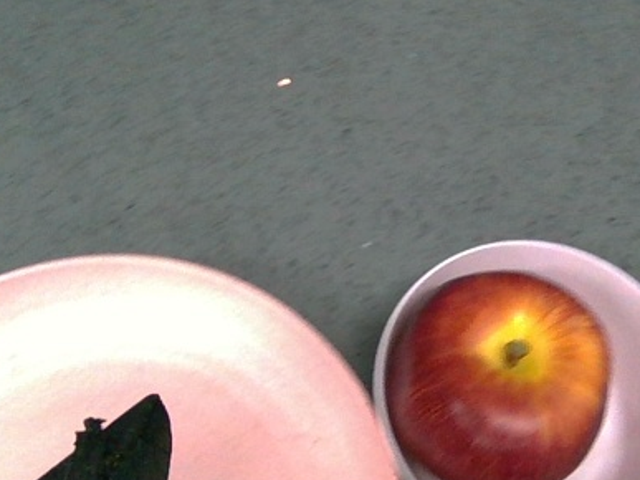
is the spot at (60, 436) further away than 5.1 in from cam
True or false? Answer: true
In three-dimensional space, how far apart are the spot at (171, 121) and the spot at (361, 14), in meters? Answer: 0.130 m
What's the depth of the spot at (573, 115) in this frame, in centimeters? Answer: 35.9 cm
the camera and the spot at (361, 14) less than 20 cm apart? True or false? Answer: false
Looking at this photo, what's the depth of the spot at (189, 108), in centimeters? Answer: 35.6 cm
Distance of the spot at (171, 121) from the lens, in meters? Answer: 0.351 m
